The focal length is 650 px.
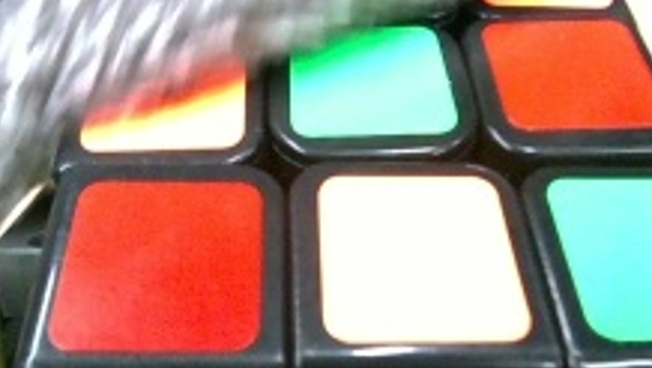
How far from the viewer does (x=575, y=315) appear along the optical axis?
6.0 cm

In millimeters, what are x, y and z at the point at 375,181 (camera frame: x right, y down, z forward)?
(5, 0, 68)

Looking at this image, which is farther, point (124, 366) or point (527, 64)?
point (527, 64)

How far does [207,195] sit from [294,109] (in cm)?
1.5

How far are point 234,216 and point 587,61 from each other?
1.84 inches

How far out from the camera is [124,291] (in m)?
0.060

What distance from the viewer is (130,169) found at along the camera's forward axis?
0.069 m

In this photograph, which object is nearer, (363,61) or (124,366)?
(124,366)

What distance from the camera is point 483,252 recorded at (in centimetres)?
6.4

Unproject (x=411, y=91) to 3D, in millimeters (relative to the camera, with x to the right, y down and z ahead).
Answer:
(10, -11, 76)

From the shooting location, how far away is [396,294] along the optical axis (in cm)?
6.1

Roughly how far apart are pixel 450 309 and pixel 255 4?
1.74 inches

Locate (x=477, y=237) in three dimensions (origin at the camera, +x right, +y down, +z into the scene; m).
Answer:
(0.015, 0.005, 0.065)

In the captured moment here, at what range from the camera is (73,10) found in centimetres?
8.1

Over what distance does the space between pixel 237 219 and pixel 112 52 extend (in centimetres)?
2.7

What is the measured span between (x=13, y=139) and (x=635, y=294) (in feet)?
0.244

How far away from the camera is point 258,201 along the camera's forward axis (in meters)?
0.067

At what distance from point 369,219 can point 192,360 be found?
0.072 ft

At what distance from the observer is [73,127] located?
0.075 m

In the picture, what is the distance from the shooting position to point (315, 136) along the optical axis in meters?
0.072

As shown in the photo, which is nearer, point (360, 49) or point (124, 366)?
point (124, 366)
